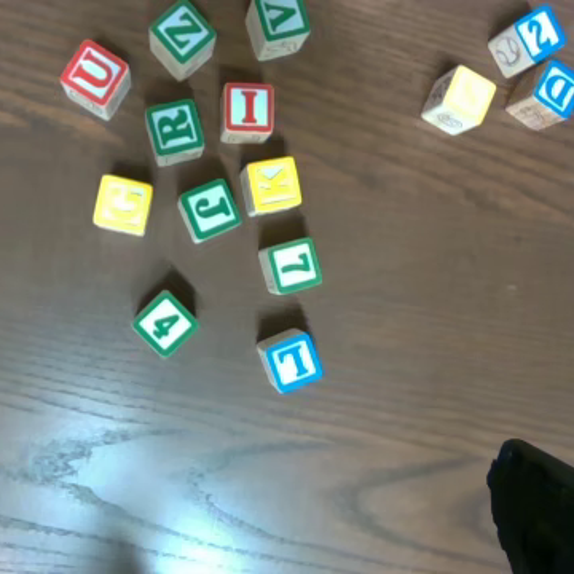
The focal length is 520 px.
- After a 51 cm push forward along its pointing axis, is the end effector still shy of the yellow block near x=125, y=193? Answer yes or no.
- No.
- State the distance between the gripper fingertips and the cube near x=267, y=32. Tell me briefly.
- The gap is 29.1 cm.
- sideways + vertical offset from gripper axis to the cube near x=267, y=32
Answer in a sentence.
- Move the gripper 1.9 cm to the right and 7.3 cm up.
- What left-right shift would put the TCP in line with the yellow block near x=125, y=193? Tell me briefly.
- Just about 6.6 cm to the left.
